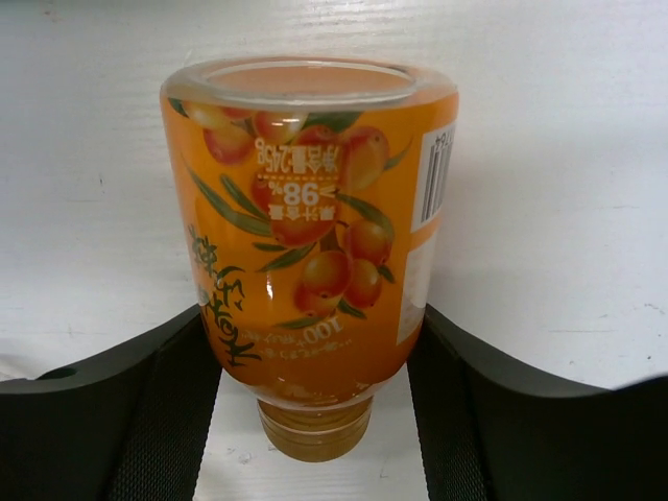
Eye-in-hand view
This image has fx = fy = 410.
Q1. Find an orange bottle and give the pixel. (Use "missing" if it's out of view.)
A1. (308, 231)

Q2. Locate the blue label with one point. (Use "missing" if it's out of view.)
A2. missing

